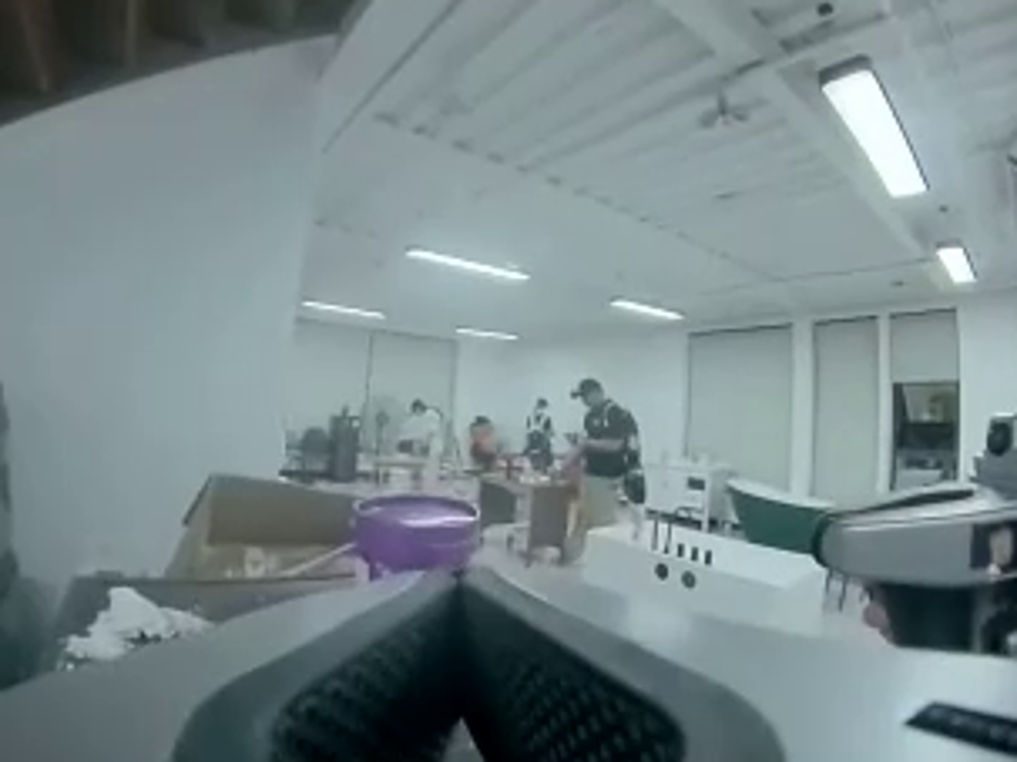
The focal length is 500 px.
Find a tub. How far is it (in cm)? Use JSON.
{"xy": [417, 532], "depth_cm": 56.0}
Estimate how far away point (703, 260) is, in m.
4.208
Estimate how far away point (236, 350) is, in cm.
154.8
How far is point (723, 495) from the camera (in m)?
5.084
